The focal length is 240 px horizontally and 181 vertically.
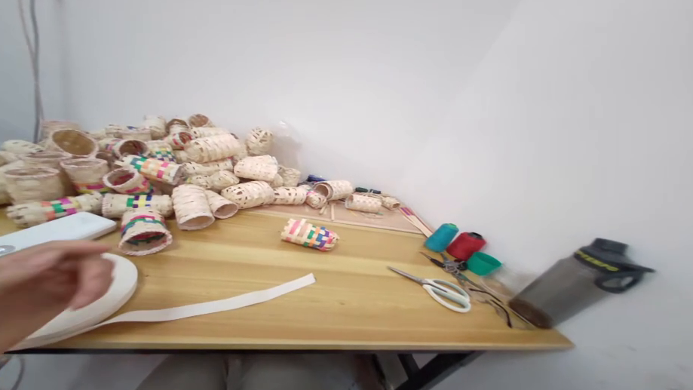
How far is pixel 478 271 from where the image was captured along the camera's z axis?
25.05 inches

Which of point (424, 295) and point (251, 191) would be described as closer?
point (424, 295)

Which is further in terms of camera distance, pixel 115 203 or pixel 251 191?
pixel 251 191

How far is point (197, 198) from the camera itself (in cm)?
43.7

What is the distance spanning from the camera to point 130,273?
0.282 meters

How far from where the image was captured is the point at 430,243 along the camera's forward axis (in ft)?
2.321

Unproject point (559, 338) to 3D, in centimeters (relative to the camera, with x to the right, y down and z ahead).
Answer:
(39.1, 35.7, 49.9)

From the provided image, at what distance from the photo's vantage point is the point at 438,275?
0.566 m

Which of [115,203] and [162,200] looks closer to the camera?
[115,203]

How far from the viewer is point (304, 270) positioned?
43.9 centimetres

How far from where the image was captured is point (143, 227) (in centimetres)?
33.3

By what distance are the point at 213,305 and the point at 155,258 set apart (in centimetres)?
15.9

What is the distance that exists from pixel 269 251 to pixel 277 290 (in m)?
0.118

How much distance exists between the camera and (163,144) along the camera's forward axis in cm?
51.7

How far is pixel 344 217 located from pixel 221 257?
0.399 meters

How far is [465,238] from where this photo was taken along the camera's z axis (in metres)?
0.686

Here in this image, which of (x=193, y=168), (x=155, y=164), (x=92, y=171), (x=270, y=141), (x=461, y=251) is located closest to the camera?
(x=92, y=171)

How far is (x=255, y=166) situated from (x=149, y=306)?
44.0 centimetres

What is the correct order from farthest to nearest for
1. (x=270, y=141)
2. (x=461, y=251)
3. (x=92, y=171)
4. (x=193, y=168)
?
(x=270, y=141), (x=461, y=251), (x=193, y=168), (x=92, y=171)

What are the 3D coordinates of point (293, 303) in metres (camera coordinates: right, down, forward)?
(-0.082, 0.218, 0.349)

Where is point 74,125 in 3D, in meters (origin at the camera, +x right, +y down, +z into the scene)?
(-0.759, -0.258, 0.571)

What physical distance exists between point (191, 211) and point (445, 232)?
614 mm

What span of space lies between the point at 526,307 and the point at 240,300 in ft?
1.825
